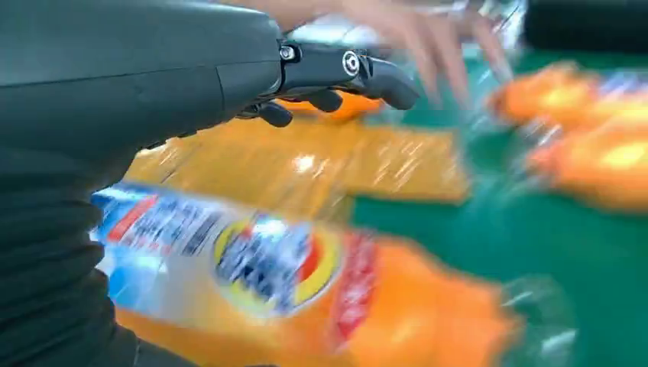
**Question:** Need depth of pixel (x=529, y=335) from the camera. Report lengths in centimetres. Tell me briefly.
**Answer:** Close to 19.7 cm.

**Question:** Give me the depth of pixel (x=562, y=128). Report lengths in centimetres. Tell me briefly.
**Answer:** 34.2 cm, roughly.

**Question:** Which sits further from the lens, pixel (x=377, y=109) or pixel (x=555, y=348)? Answer in a sentence.
**Answer:** Pixel (x=377, y=109) is further away.

**Question:** Give me the range from the camera to pixel (x=180, y=147). Report lengths in centimetres. Tell me briefly.
**Answer:** Around 37.5 cm.

**Question:** Please give distance of pixel (x=377, y=109) from pixel (x=555, y=348). Report lengths in centimetres. Tell me briefly.
**Answer:** About 33.3 cm apart.

